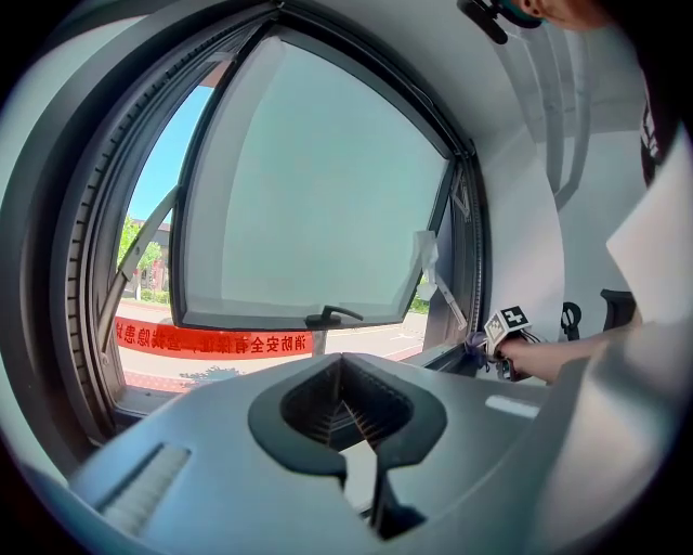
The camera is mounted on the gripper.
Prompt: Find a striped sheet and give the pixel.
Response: not in this picture

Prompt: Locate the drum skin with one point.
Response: not in this picture

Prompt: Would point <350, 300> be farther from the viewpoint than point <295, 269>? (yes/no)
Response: yes

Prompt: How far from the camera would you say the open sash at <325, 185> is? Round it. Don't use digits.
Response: thirty-nine centimetres

